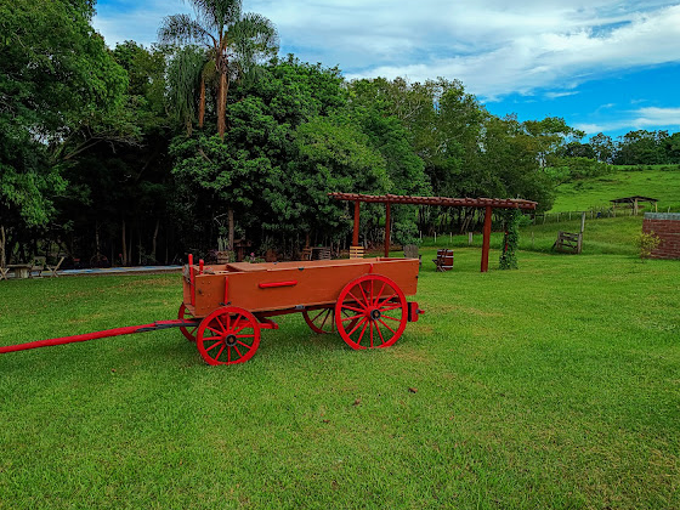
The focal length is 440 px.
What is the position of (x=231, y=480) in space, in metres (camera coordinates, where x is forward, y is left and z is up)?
(2.91, 0.71, -1.47)

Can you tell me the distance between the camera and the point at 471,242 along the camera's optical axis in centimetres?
2966

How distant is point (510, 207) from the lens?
14.2 meters

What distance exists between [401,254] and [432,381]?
18729mm

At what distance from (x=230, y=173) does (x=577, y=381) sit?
542 inches

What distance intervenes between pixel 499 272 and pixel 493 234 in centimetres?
1934

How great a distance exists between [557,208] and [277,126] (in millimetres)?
33914

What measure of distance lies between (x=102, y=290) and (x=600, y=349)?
418 inches

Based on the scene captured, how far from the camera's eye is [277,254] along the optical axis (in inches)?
788

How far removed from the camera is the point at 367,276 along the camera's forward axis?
5564mm

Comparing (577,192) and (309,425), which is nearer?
(309,425)

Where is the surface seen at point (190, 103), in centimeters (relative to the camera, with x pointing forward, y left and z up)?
(1598, 547, 551)

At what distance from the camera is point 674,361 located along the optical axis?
16.2 ft

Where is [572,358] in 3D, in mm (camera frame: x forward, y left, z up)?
(5117, -2632, -1175)

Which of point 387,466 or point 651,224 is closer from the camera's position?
point 387,466

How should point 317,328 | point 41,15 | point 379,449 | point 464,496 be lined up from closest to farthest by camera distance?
point 464,496, point 379,449, point 317,328, point 41,15

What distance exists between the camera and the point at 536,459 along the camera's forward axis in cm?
313

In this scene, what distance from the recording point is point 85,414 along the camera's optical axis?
3834mm

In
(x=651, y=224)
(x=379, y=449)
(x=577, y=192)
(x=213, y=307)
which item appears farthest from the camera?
(x=577, y=192)

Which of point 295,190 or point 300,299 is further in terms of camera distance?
point 295,190

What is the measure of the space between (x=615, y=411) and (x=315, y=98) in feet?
57.5

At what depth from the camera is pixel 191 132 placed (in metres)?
16.8

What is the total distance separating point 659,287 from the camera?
29.3 ft
